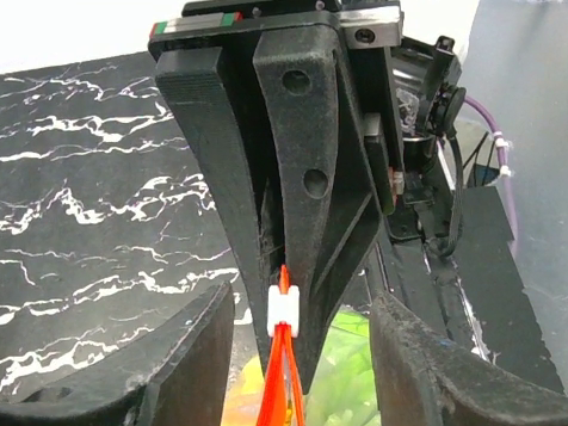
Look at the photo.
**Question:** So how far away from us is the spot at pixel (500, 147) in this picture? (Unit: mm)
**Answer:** 528 millimetres

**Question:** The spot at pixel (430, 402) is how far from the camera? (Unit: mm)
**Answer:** 73 millimetres

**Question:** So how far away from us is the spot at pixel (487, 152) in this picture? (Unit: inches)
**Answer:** 20.8 inches

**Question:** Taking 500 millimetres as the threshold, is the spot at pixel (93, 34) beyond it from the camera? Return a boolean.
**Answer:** true

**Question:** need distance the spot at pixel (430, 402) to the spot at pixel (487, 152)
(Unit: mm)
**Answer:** 502 millimetres

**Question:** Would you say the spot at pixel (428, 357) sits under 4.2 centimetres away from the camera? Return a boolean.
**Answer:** false

